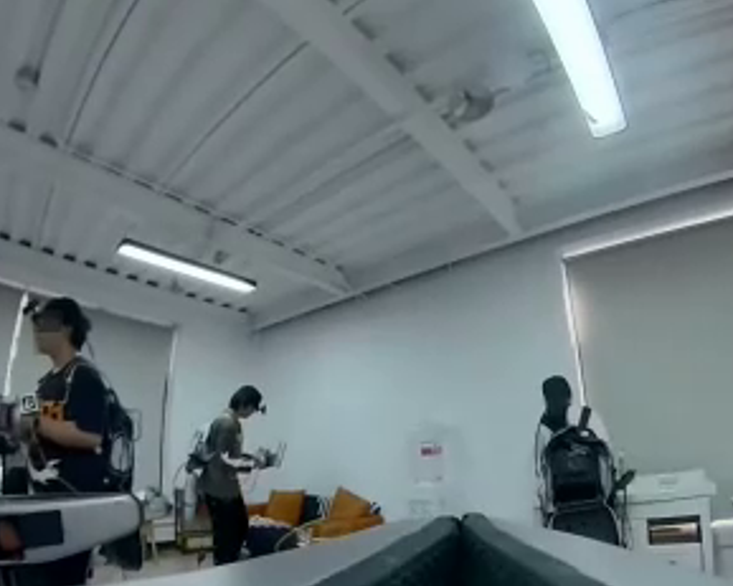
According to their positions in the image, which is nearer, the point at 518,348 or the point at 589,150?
the point at 589,150

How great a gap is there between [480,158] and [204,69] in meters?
1.835

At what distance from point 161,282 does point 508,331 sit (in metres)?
4.234

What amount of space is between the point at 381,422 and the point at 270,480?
2.090 m

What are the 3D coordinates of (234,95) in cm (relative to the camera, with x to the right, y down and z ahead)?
(-82.0, -117.5, 223.1)

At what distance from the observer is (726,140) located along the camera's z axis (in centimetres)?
193.8

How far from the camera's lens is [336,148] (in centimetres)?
262.5

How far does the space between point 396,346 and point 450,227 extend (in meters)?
1.340

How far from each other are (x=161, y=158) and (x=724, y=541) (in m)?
4.728

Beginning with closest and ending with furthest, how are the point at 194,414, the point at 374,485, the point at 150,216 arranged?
the point at 150,216, the point at 374,485, the point at 194,414

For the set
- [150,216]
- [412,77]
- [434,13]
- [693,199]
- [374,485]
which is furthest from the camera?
[374,485]

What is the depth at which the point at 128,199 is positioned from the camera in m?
2.940

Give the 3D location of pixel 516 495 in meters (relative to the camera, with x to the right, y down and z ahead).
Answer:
(1.150, 1.643, 2.678)

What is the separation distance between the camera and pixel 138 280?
479.4 centimetres

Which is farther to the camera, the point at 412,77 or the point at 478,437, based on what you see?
the point at 478,437

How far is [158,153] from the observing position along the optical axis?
269.1 centimetres

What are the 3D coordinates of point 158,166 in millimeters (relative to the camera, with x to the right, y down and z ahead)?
(-1584, -951, 2820)

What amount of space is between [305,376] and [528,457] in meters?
2.929

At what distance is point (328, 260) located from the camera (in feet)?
13.634

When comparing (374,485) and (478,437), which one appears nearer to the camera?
(478,437)

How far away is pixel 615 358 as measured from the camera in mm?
2524

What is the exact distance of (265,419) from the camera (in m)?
5.154

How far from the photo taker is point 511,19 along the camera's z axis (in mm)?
1616
